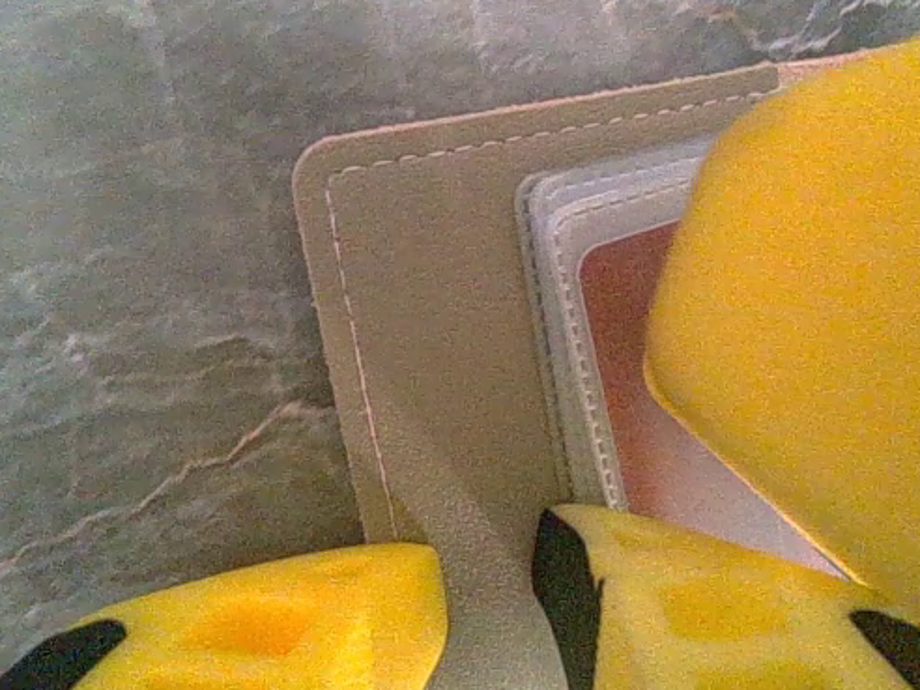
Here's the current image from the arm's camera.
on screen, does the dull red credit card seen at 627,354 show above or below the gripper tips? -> The dull red credit card seen at 627,354 appears above the gripper tips in the camera image.
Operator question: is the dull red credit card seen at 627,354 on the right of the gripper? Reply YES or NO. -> YES
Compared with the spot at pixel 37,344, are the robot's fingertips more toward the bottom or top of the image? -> The robot's fingertips are closer to the bottom edge than the spot at pixel 37,344.
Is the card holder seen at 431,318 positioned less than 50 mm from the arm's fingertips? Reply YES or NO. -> YES
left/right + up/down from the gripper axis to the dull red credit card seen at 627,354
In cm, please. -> Move 1.8 cm to the right and 2.2 cm up.
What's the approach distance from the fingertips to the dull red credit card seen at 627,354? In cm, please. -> 0.8 cm along the approach axis.
